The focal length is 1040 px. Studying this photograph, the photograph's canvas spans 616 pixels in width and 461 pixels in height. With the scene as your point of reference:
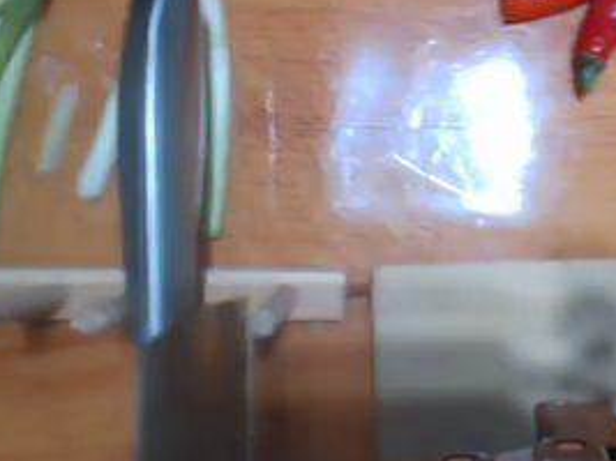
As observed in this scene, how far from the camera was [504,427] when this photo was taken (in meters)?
0.391

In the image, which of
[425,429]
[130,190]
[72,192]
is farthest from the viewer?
[72,192]

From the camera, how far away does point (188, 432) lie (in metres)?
0.340

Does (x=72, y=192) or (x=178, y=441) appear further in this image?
(x=72, y=192)

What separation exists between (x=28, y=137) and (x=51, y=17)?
0.158 feet

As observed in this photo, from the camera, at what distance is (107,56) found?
0.419 m

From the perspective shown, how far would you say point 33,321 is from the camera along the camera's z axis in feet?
1.385

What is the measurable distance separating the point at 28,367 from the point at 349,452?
130mm

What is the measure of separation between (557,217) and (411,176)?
60mm

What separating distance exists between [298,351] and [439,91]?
0.117 metres

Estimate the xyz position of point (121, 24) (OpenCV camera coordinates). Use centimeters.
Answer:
(-7.4, -8.2, 41.8)

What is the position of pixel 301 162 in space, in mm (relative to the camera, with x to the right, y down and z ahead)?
(-3, -27, 414)

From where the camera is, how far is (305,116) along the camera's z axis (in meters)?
0.414

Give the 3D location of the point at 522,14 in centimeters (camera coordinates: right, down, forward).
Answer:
(8.4, -8.4, 39.9)

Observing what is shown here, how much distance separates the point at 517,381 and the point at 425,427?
3.9 cm

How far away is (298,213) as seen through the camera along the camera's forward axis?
414mm

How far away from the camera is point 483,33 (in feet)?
1.340

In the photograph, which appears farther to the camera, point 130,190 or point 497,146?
point 497,146

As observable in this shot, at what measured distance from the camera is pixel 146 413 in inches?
12.40

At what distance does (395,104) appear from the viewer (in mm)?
411

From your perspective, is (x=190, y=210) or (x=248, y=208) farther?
(x=248, y=208)

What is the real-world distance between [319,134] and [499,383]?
0.392 feet

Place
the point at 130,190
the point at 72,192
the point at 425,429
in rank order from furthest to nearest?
the point at 72,192 > the point at 425,429 > the point at 130,190
